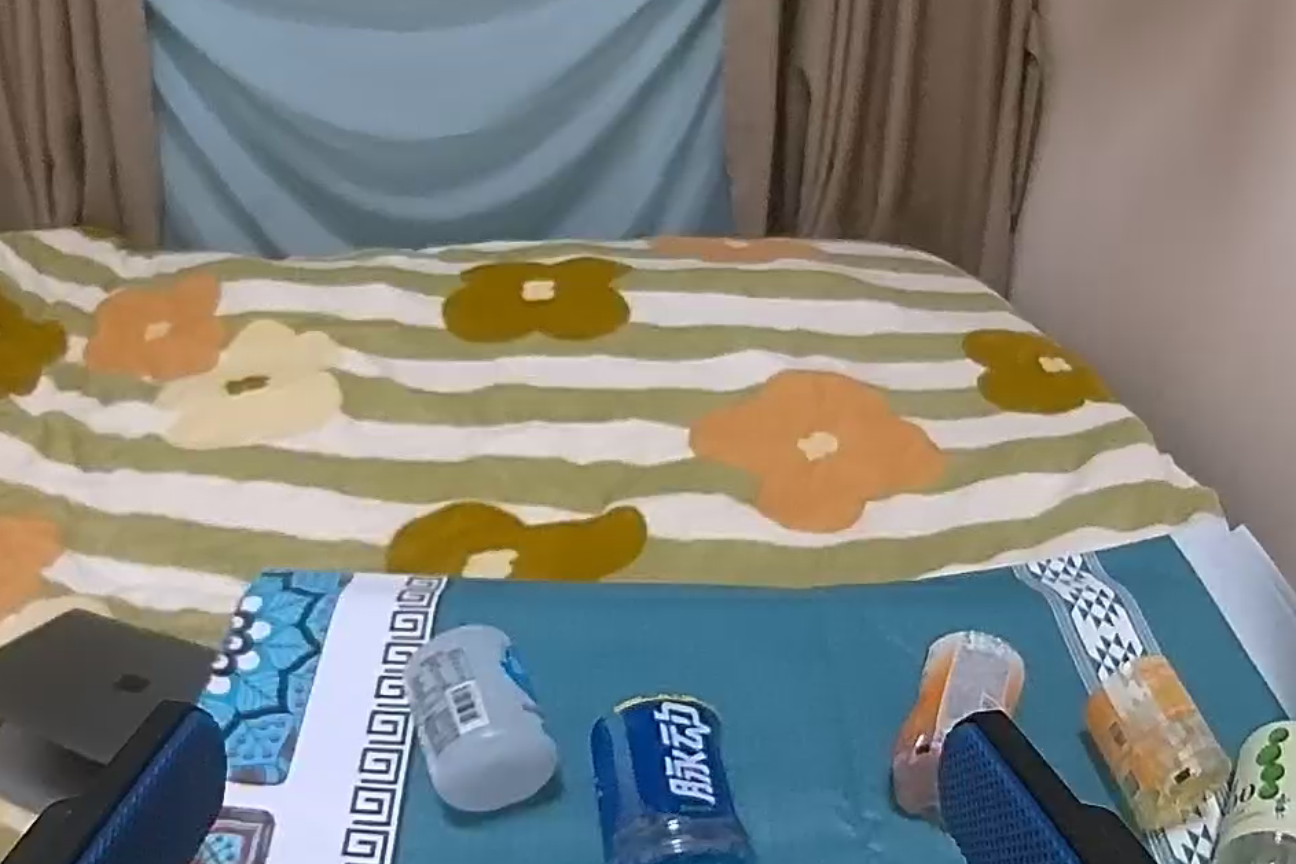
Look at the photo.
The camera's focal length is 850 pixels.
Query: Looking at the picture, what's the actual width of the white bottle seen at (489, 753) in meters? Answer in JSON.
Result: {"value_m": 0.055}
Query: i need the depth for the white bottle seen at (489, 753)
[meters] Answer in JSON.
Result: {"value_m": 0.362}
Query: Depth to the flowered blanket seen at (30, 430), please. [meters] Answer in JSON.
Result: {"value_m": 0.935}
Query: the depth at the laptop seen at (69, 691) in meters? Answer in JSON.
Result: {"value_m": 0.574}
